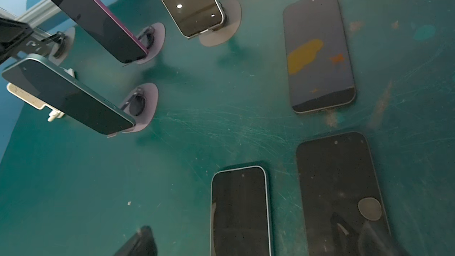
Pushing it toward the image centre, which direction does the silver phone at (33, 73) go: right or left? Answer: right
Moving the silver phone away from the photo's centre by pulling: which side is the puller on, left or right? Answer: left
